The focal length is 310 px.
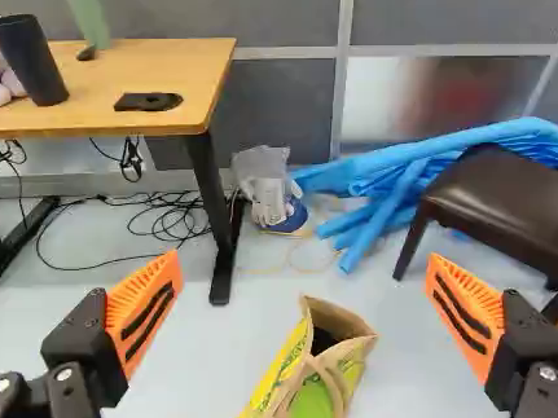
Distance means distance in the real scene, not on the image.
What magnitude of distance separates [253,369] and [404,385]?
453 millimetres

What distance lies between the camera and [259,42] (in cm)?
107.8

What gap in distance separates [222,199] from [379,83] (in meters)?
0.785

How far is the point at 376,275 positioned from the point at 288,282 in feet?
1.114

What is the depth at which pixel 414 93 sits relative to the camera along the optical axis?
4.043ft

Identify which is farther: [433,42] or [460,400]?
[433,42]

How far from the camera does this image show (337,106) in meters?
1.261

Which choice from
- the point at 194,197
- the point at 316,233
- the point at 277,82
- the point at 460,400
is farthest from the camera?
the point at 194,197

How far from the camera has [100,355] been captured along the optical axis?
0.119 m

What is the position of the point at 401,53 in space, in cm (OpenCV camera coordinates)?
(47.2, -59.7, 112.3)

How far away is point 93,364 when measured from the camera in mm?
118

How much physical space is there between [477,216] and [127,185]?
4.863ft

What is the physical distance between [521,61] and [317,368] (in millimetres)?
1364

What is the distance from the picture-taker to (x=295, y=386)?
661 mm

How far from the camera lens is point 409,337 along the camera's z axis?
0.994 metres

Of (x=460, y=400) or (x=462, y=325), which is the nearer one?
(x=462, y=325)

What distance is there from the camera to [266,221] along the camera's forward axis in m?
1.281

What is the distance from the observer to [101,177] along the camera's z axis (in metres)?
1.522

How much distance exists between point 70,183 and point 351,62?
1396 millimetres

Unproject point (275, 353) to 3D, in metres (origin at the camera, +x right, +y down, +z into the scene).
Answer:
(-0.010, 0.456, 0.990)

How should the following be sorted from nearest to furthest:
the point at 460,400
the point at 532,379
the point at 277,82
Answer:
the point at 532,379 < the point at 460,400 < the point at 277,82

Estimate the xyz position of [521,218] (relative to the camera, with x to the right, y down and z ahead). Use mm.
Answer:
(633, 24, 755)

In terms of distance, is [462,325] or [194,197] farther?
[194,197]
